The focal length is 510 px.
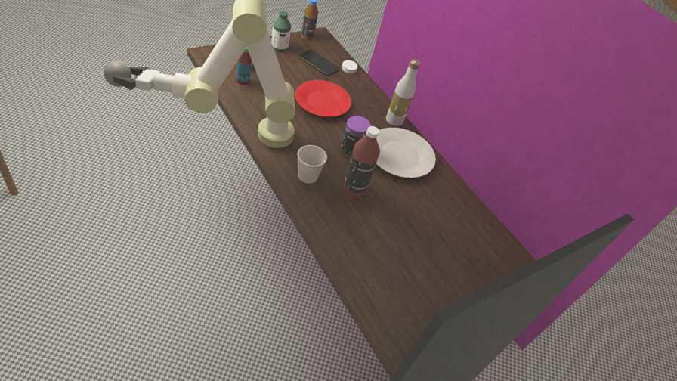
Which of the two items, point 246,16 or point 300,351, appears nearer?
point 246,16

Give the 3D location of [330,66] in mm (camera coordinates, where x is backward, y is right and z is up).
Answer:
(-1819, -28, 440)

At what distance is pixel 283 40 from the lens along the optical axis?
5.896 ft

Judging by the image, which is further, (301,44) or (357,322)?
(301,44)

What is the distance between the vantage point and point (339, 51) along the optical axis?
6.259ft

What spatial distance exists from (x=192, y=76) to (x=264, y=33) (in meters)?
0.229

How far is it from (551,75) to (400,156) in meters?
0.516

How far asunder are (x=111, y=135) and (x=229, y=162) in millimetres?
546

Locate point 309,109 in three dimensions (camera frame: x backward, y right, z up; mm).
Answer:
(-1631, -93, 257)

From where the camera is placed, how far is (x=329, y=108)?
5.488 feet

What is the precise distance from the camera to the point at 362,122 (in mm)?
1507

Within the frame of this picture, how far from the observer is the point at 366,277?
50.19 inches

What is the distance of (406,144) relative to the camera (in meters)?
1.629

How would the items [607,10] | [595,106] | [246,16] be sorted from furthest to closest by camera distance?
[595,106]
[607,10]
[246,16]

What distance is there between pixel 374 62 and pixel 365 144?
3.511ft

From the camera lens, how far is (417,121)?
7.045ft

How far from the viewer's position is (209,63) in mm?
1274
